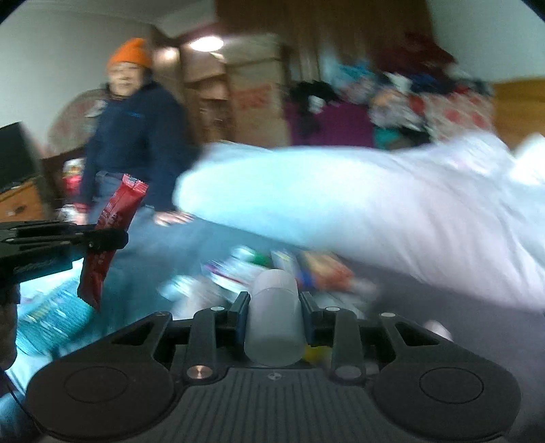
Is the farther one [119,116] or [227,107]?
[227,107]

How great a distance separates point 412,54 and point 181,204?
1.837 meters

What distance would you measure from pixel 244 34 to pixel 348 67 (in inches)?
41.26

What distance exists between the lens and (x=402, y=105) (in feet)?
4.646

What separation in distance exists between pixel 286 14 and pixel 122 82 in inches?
67.51

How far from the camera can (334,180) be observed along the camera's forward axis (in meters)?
0.546

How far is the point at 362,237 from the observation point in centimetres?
48.3

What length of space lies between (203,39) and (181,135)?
2078 mm

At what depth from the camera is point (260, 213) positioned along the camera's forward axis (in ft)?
2.152

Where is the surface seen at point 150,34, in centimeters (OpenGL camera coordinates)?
(-143.6, 217.7, -194.7)

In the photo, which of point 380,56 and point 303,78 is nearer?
point 380,56

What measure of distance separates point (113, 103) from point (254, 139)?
1148 millimetres

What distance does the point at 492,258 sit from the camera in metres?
0.318

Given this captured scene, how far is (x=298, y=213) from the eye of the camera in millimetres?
581

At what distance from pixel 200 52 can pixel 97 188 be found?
206.4 centimetres

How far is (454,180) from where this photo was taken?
18.86 inches

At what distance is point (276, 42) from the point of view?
1.517 meters

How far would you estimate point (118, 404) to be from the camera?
36 mm

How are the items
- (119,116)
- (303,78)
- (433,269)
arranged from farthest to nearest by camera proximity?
(303,78) → (119,116) → (433,269)

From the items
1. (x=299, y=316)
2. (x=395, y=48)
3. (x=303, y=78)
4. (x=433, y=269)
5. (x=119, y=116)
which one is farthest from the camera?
(x=303, y=78)

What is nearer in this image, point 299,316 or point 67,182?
point 299,316

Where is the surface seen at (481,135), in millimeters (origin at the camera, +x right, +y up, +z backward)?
(859, 392, -758)

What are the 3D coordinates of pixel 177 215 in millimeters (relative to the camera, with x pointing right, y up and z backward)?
(-365, 44, -869)
